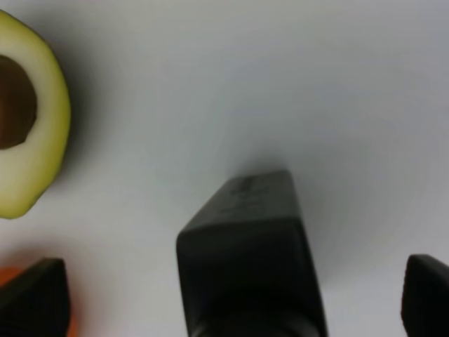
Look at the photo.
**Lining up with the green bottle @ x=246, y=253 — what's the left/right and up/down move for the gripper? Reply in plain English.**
Approximately 0.0 in to the right and 0.7 in up.

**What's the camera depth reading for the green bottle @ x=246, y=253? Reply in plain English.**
Roughly 4.0 in from the viewpoint.

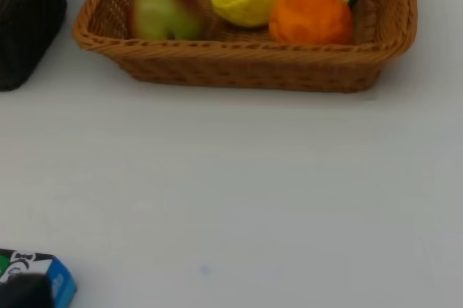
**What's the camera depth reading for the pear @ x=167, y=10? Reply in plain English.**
Roughly 20.8 in from the viewpoint.

